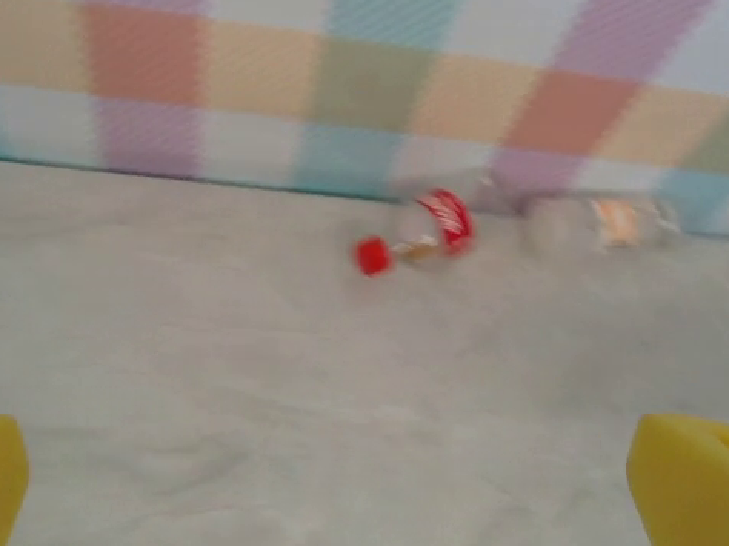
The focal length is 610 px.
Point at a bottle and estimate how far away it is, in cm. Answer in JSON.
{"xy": [574, 225], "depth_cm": 53.7}
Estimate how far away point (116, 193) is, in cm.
52.8
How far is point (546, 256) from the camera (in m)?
0.569
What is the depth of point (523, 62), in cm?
46.4
